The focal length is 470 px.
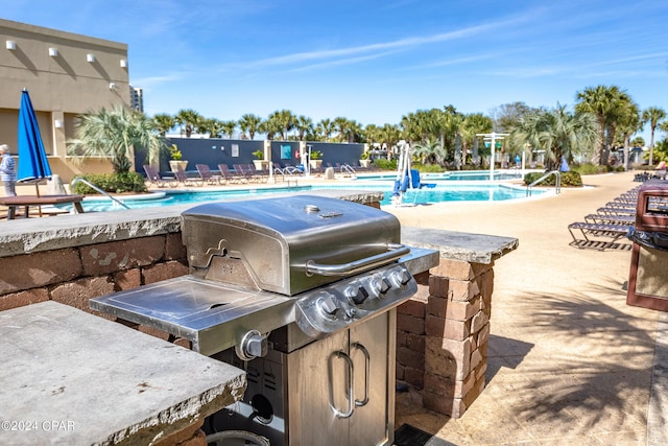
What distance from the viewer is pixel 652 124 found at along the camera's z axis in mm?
54906

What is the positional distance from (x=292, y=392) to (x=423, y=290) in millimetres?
1595

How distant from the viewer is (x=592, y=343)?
4.55 meters

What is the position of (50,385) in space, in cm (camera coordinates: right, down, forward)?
(-69, 40, 114)

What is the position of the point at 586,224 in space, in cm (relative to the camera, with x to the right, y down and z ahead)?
(486, 2, 902)

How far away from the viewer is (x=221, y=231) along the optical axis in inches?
81.6

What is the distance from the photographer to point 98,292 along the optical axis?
86.0 inches

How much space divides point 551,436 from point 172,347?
2.72m

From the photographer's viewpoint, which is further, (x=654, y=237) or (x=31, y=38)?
(x=31, y=38)

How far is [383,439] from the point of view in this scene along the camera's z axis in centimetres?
271

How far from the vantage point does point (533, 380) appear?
3.83 metres

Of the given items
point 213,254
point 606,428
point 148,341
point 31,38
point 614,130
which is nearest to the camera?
point 148,341

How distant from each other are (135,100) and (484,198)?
2453 cm

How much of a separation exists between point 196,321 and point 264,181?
25550mm

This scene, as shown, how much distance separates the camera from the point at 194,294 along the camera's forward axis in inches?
78.5

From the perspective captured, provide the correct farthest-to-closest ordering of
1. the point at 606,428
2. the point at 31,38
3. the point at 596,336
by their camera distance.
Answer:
the point at 31,38, the point at 596,336, the point at 606,428

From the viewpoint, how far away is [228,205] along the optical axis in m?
2.21

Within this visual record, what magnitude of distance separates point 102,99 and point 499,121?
161 ft

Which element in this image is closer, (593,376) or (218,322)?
(218,322)

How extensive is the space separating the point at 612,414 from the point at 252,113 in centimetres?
4822

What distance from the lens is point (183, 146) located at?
2914 cm

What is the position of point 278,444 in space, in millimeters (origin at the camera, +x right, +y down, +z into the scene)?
(-249, 988, 2088)
